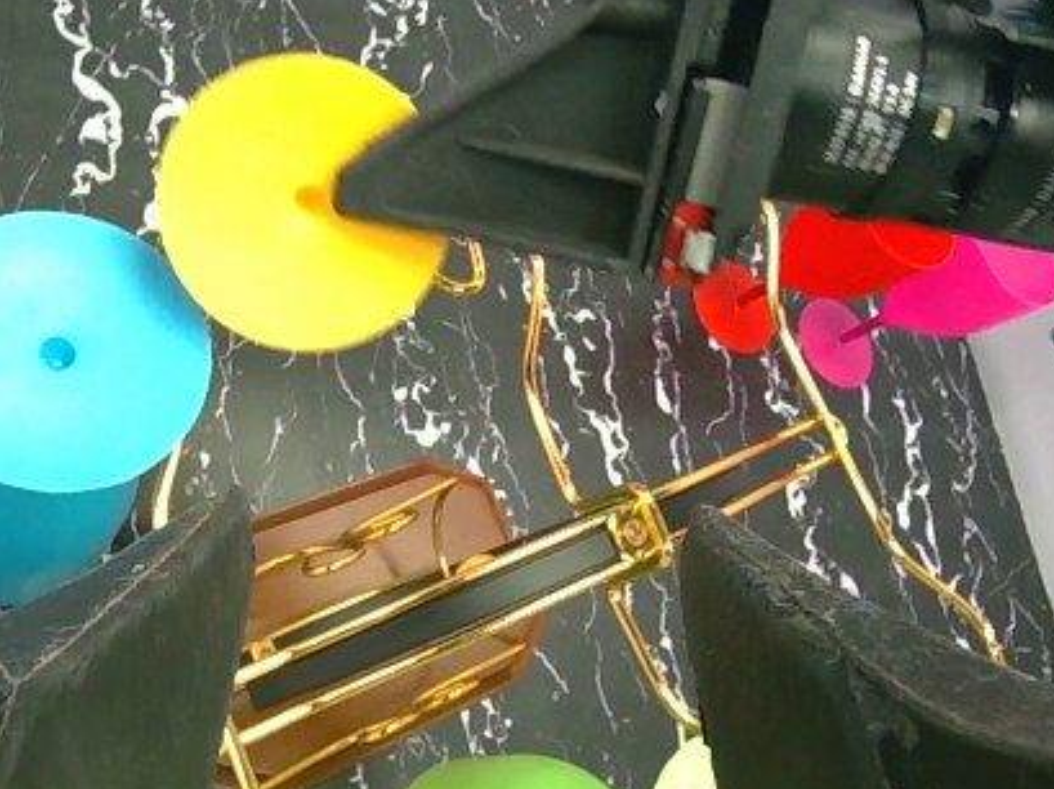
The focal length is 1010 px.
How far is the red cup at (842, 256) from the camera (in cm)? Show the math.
Real size ≈ 9.6 cm
Edge pixels: (781, 247), (932, 270)
Size in the image = √((932 − 781)² + (270 − 247)²) = 153 px
Depth = focal length × real size ÷ size in the image = 1010 × 9.6 ÷ 153 = 63.4 cm
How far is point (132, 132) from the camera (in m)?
0.58
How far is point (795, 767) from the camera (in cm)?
9.5
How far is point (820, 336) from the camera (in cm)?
78.1
